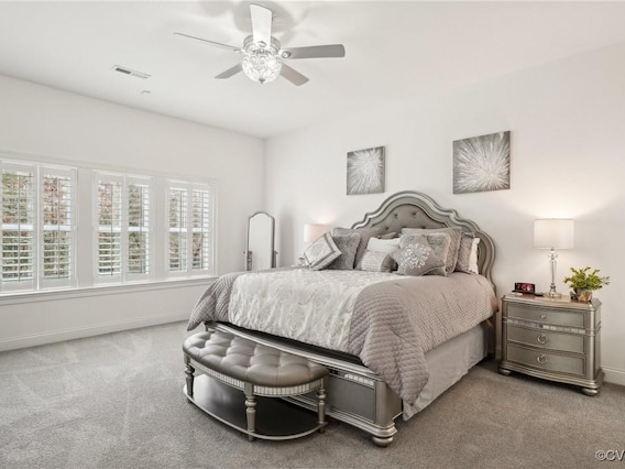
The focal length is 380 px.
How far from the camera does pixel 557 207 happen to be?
3.51 m

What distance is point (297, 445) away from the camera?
222cm

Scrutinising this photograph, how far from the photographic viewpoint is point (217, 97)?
4.47 meters

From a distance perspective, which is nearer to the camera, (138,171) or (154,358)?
(154,358)

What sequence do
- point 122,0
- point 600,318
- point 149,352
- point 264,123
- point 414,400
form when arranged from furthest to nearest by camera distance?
1. point 264,123
2. point 149,352
3. point 600,318
4. point 122,0
5. point 414,400

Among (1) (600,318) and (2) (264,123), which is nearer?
(1) (600,318)

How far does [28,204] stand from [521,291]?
16.8ft

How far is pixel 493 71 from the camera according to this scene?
3.70m

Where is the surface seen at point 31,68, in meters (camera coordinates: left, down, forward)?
(2.79, -1.65, 3.75)

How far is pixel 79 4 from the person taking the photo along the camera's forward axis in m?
2.69

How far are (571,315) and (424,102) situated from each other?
2.72 meters

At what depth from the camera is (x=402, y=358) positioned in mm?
2184

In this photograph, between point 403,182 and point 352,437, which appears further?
point 403,182

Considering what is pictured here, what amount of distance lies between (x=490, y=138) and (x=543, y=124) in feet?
1.56

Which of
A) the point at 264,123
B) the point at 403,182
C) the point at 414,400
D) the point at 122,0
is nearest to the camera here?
the point at 414,400

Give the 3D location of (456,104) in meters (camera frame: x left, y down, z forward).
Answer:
(-1.59, -1.44, 4.18)

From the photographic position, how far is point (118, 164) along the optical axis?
4766 mm

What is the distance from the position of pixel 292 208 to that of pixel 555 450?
454 cm

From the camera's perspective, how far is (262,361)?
2.33 m

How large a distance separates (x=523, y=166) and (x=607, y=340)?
5.63ft

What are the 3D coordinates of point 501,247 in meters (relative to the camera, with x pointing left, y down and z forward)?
(-1.93, 0.13, 3.85)

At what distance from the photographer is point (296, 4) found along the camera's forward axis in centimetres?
265

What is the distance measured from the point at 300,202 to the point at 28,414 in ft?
13.5
